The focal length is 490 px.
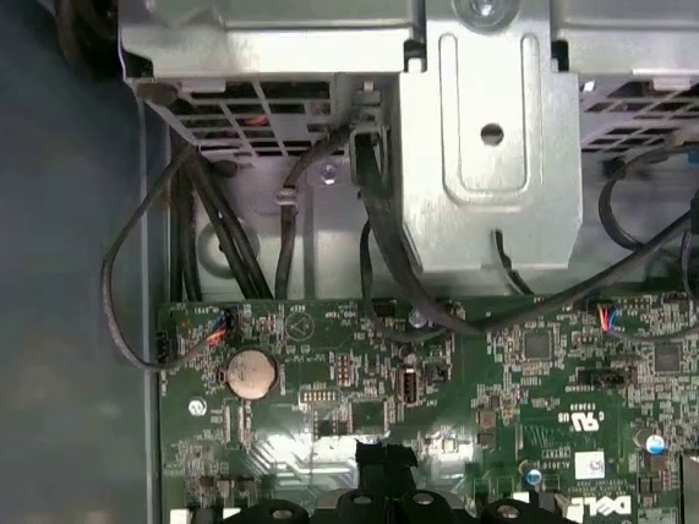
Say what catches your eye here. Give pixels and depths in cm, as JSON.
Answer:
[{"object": "grey steel drive cage", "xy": [486, 126], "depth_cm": 13.0}]

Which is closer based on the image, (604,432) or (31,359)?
(31,359)

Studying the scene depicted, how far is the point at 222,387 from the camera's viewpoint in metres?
0.206

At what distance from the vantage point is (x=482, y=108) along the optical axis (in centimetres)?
13.0

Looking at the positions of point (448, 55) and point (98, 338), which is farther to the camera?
point (98, 338)

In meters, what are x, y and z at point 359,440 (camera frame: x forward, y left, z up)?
(0.205, -0.004, -0.076)

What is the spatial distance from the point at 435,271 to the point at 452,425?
0.107 meters

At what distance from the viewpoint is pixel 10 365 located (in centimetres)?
11.9

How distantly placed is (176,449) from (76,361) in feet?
0.245

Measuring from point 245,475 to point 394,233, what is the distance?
0.134 m

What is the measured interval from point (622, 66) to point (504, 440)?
0.495ft

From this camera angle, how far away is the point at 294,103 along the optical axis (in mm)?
154

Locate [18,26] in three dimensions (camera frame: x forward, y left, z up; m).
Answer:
(0.128, 0.086, 0.061)

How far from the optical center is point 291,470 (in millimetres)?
205

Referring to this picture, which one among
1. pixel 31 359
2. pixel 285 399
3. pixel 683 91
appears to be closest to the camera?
pixel 31 359

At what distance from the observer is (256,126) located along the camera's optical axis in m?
0.175

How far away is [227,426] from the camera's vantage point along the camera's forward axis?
0.206m

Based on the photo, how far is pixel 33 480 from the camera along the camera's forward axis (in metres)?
0.126
